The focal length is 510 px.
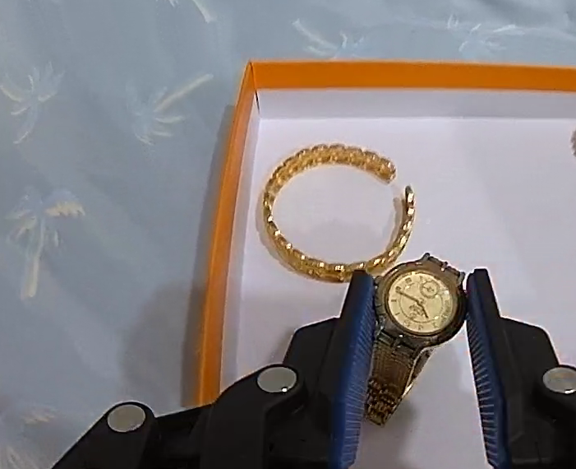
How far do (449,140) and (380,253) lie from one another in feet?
0.215

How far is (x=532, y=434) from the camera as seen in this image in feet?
0.217

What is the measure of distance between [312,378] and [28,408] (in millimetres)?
123

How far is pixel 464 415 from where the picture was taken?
5.63 inches

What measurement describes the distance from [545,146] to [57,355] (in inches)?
8.49

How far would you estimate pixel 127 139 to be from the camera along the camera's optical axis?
0.216m

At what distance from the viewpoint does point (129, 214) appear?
195 mm

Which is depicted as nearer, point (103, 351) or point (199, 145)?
point (103, 351)

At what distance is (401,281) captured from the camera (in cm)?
11.3

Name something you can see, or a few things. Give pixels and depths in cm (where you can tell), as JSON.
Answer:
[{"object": "gold watch", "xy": [421, 307], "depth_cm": 10.9}, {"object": "pale blue sheet", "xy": [33, 112], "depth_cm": 22.7}, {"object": "gold bangle", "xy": [337, 215]}, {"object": "orange tray", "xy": [222, 243], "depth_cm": 15.7}]

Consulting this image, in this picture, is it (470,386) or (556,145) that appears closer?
(470,386)

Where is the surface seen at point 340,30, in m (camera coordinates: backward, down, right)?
(-0.252, -0.107, 0.025)

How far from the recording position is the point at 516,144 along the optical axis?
20.2cm

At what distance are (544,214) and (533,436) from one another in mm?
138

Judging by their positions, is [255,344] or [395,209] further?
[395,209]

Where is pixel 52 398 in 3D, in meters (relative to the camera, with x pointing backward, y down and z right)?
(-0.154, 0.057, -0.083)

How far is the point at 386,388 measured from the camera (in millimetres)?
133

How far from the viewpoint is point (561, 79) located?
7.51 inches
